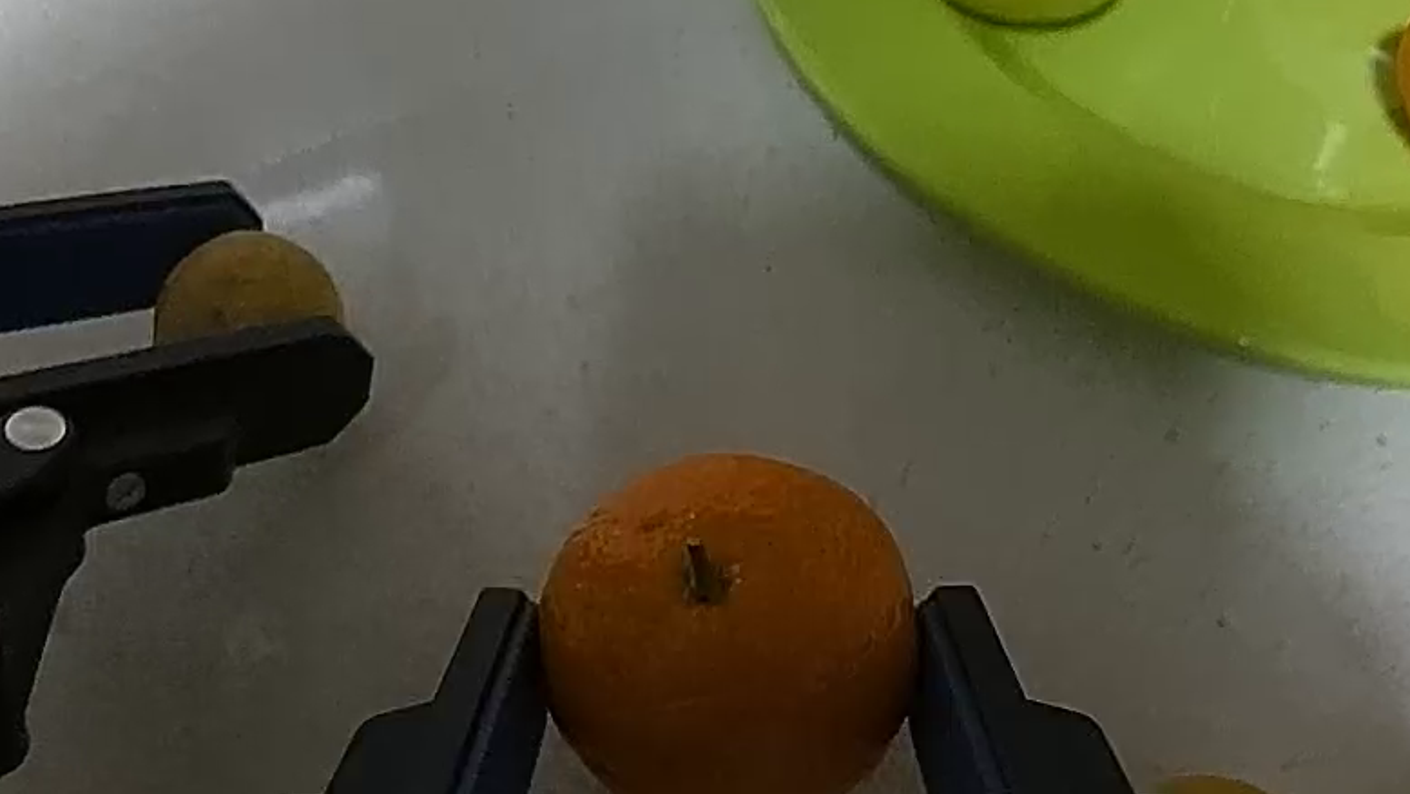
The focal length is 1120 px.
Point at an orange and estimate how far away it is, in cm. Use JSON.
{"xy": [725, 619], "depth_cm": 9.8}
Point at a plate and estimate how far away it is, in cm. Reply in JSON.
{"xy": [1198, 153], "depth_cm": 17.8}
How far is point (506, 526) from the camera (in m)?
0.16
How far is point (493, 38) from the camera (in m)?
0.22
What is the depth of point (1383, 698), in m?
0.13
